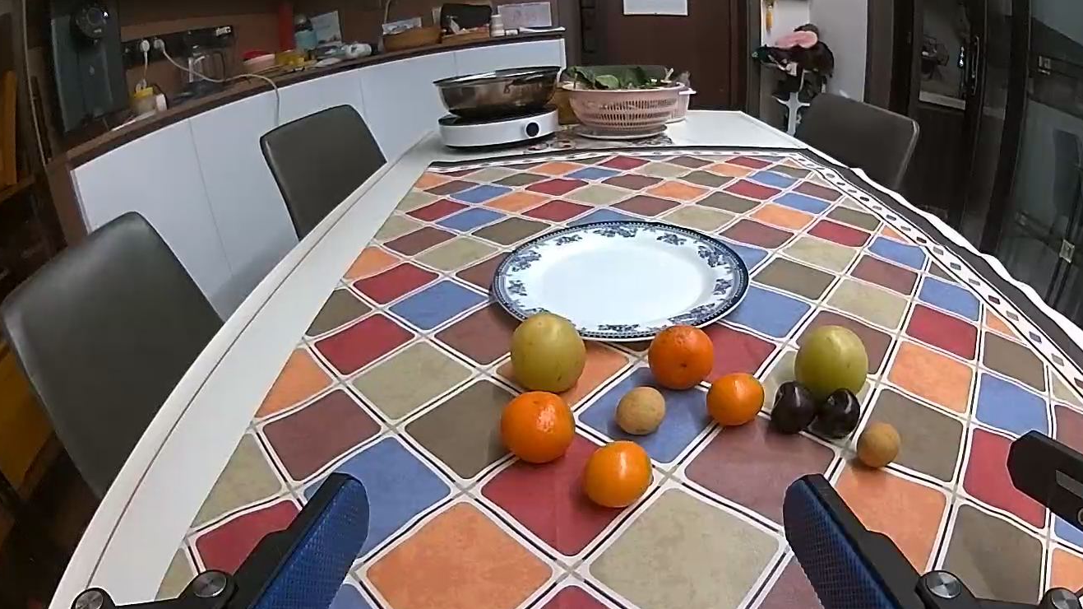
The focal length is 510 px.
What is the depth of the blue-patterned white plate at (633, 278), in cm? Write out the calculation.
Physical size ~ 21.6 cm
Opposite edges: (493, 279), (748, 279)
Size in the image = 748 - 493 = 255 px
Depth = focal length * physical size / size in the image = 510 * 21.6 / 255 = 43.2 cm
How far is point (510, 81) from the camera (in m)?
0.844
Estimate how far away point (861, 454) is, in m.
0.243
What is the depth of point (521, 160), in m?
0.844
